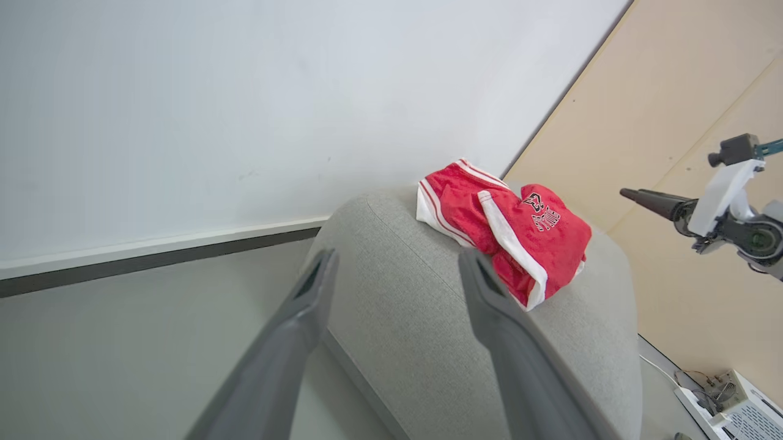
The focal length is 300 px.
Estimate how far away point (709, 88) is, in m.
1.089
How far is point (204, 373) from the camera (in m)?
0.479
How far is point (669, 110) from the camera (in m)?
1.178
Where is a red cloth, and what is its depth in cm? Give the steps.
Position in the image: (526, 230)
Edges: (442, 169), (571, 279)
Span in pixels = sqrt((571 - 442)**2 + (279 - 169)**2) = 170 px
True span ~ 24.9 cm
Depth = focal length * true span / span in pixels = 300 * 24.9 / 170 = 43.9 cm
